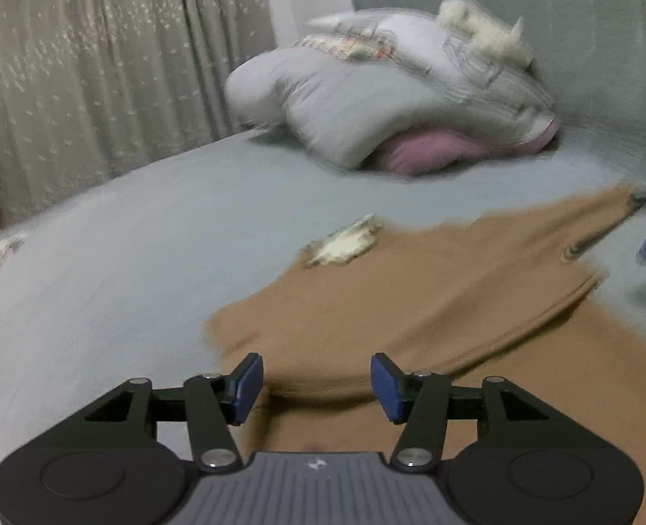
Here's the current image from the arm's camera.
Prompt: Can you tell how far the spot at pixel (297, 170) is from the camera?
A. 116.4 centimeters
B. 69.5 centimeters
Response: B. 69.5 centimeters

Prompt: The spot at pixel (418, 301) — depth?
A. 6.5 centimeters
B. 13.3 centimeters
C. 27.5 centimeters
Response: C. 27.5 centimeters

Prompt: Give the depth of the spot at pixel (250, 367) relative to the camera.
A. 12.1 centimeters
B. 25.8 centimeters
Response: A. 12.1 centimeters

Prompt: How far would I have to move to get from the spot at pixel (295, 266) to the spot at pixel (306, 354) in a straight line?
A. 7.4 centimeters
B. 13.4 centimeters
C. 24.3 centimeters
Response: B. 13.4 centimeters

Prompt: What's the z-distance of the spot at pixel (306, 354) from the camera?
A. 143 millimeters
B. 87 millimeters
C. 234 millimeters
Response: C. 234 millimeters

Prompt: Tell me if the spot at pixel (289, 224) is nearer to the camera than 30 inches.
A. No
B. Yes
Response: B. Yes

